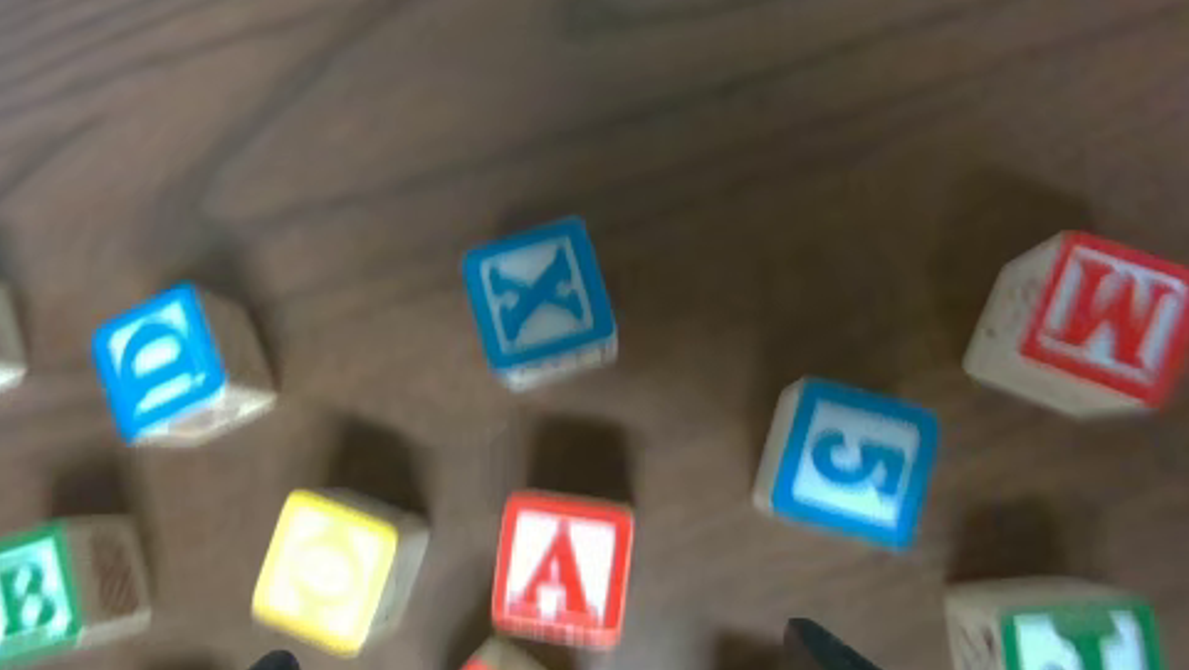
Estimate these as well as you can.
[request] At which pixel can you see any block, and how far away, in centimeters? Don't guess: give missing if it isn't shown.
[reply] <564, 567>, 18 centimeters
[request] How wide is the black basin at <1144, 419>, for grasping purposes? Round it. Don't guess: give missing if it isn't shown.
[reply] missing
